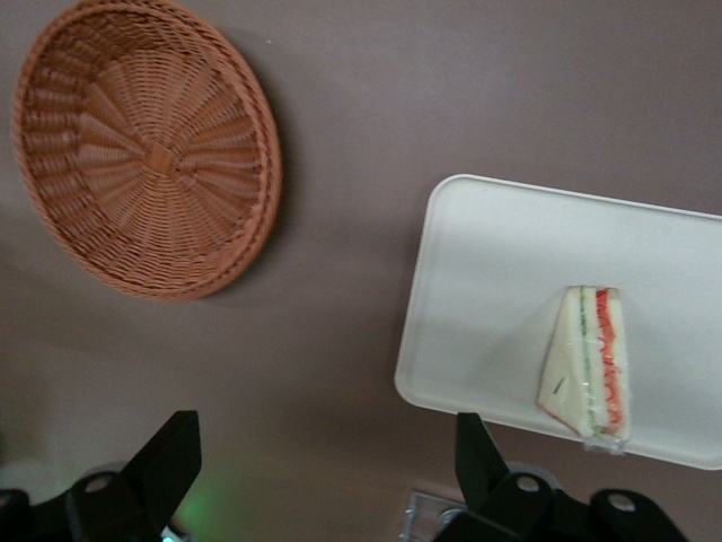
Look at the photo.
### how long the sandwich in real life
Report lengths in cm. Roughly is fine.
15 centimeters

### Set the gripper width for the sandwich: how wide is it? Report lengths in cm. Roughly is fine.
8 centimeters

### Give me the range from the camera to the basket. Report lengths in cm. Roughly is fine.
47 centimeters

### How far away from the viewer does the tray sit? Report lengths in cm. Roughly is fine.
46 centimeters

